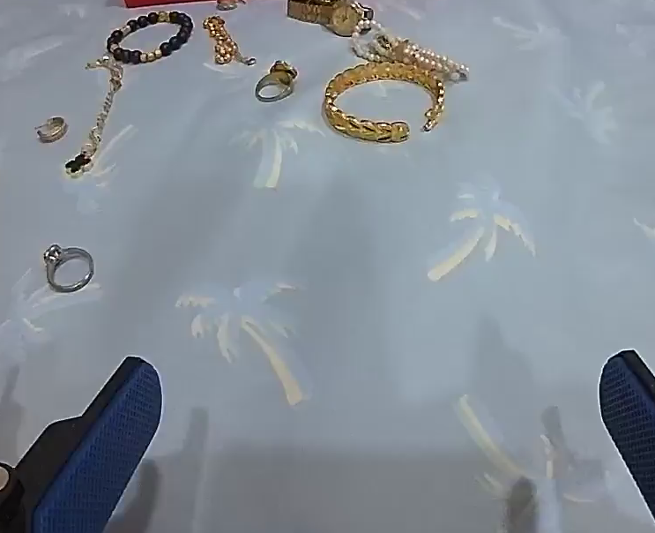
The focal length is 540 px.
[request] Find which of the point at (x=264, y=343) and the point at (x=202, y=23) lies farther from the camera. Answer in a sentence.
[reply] Of the pair the point at (x=264, y=343) and the point at (x=202, y=23), the one farther out is the point at (x=202, y=23).
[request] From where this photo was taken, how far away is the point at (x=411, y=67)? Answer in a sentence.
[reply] The camera sees the point at (x=411, y=67) at a depth of 26.7 centimetres.
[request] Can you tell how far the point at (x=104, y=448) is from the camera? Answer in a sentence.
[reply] The point at (x=104, y=448) lies at roughly 9.0 centimetres from the camera.
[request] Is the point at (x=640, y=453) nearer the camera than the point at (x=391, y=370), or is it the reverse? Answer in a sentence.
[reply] Looking at the point at (x=640, y=453) and the point at (x=391, y=370), the camera sits closer to the point at (x=640, y=453).
